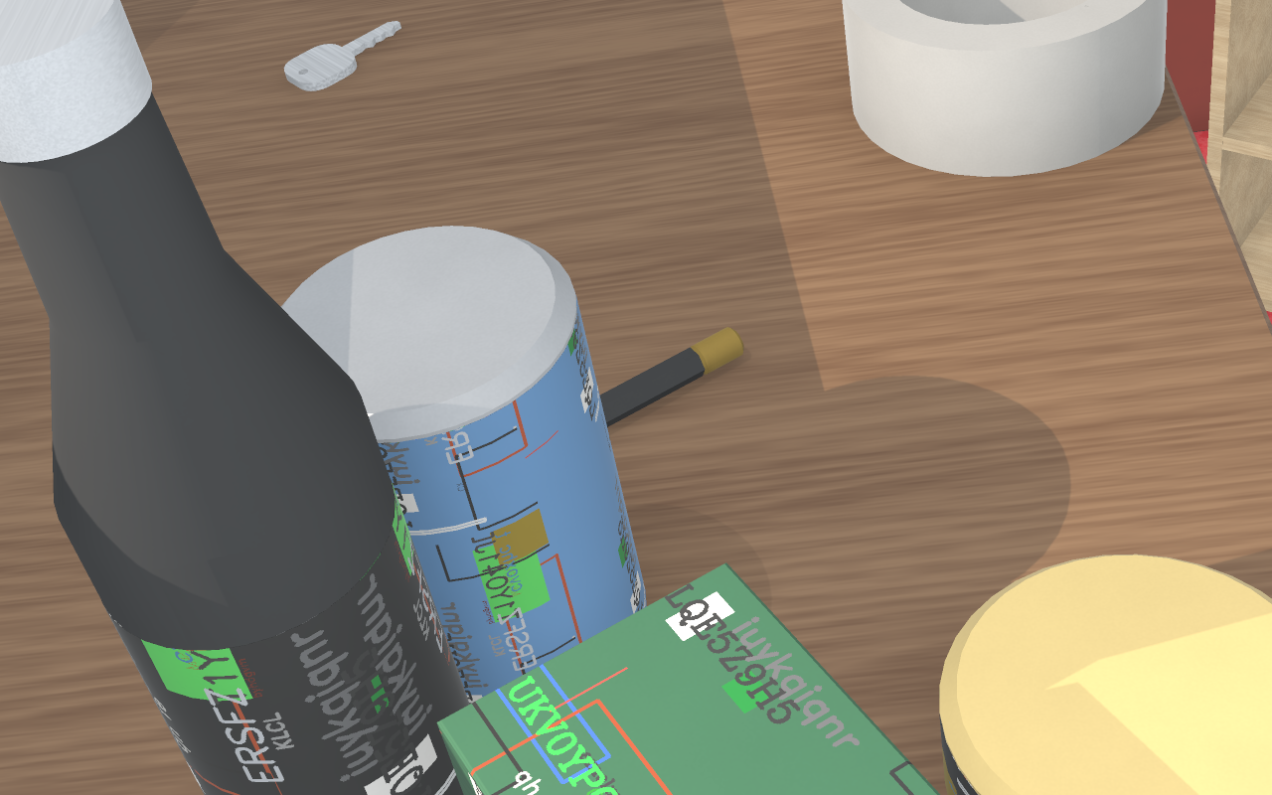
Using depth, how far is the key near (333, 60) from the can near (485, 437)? 369 millimeters
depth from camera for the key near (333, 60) 719 millimeters
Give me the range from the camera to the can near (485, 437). 390 millimeters
